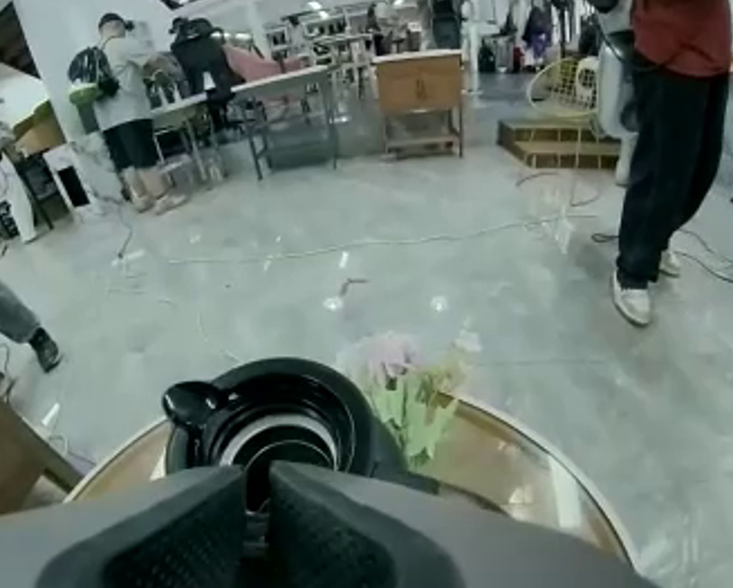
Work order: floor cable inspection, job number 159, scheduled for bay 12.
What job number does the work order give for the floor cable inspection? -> The job number is 159.
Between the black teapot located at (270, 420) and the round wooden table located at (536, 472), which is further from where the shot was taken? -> the round wooden table
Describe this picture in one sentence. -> A gripper is held over a round table with a black rounded vessel and some flowers, in a large room with a shiny grey floor where several people stand near tables.
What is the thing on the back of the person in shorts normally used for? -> Carrying belongings
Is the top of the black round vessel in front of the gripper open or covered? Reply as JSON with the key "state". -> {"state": "open"}
